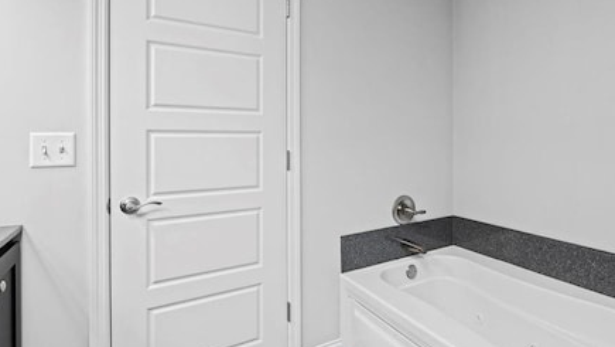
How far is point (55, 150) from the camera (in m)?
1.468
